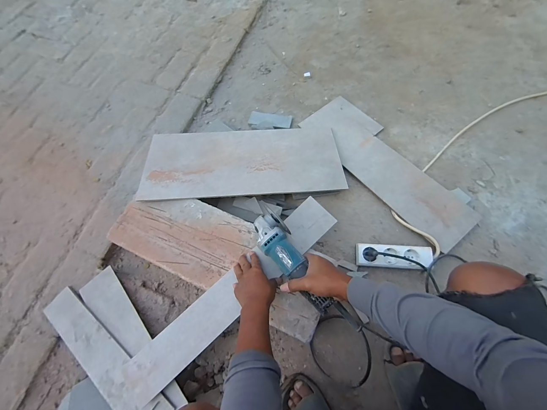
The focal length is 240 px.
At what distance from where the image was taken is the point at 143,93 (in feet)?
3.049

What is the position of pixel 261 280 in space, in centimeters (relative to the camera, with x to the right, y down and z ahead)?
(-2.4, 15.4, 48.6)

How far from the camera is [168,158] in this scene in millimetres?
741

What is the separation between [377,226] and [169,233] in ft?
1.946

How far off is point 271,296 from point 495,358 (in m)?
0.326

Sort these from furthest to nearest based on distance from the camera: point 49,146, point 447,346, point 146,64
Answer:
point 146,64
point 49,146
point 447,346

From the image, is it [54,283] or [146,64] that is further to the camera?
[146,64]

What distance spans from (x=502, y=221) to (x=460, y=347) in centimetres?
57.9

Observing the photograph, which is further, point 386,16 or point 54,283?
point 386,16

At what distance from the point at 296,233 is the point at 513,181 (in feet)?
2.216

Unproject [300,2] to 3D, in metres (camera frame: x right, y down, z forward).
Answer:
(0.131, -0.990, 1.175)

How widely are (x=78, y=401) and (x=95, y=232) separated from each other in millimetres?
424

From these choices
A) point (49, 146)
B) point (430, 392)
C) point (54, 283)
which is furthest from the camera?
point (49, 146)

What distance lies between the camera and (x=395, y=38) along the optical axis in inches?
39.71

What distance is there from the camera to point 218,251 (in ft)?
2.047

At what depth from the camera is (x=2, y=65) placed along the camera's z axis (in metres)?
1.003

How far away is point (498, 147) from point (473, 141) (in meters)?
0.068

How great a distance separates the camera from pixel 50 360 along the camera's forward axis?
63.4cm

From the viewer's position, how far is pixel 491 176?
724mm

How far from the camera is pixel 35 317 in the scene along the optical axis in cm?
65.5

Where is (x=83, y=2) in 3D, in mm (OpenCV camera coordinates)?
(-931, -989, 1173)

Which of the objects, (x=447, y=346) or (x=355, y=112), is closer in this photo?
(x=447, y=346)

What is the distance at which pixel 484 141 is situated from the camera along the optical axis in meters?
0.776
